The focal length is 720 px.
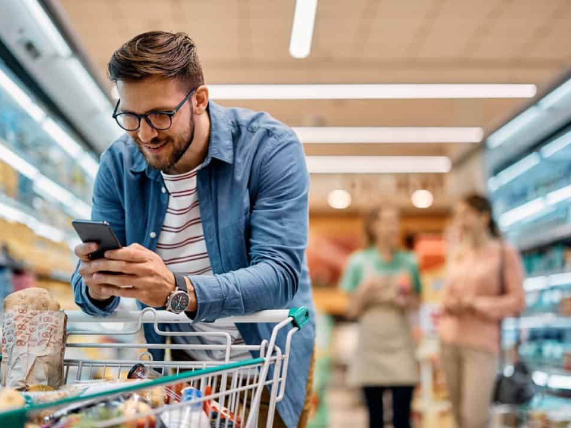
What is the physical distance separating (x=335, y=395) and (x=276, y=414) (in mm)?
10781

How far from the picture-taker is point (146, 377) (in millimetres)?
1434

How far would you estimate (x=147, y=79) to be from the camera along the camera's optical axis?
1511mm

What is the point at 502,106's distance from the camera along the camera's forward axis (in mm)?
9457

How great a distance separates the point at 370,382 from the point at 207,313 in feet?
10.5

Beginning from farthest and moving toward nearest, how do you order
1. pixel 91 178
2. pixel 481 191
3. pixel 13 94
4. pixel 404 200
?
pixel 404 200, pixel 481 191, pixel 91 178, pixel 13 94

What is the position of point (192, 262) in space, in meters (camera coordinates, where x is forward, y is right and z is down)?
(1.81, -0.23, 0.12)

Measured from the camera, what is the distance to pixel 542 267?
6828mm

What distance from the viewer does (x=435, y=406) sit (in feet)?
23.0

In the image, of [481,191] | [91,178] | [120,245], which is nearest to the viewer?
[120,245]

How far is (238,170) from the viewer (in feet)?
5.76

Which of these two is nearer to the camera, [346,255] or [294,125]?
[294,125]

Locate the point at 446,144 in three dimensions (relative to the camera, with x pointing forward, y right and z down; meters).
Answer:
(11.65, 2.58, -1.11)

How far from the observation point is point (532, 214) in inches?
284

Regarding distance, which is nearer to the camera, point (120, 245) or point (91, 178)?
point (120, 245)

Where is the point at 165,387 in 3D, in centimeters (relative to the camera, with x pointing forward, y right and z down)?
(137, -23, 33)

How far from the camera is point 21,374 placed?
138 centimetres

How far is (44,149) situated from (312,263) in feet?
31.6

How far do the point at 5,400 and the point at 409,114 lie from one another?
910cm

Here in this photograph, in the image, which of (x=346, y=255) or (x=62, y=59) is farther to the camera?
(x=346, y=255)

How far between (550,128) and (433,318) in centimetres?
384

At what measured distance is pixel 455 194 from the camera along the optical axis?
11.2 metres

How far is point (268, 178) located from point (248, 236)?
153mm
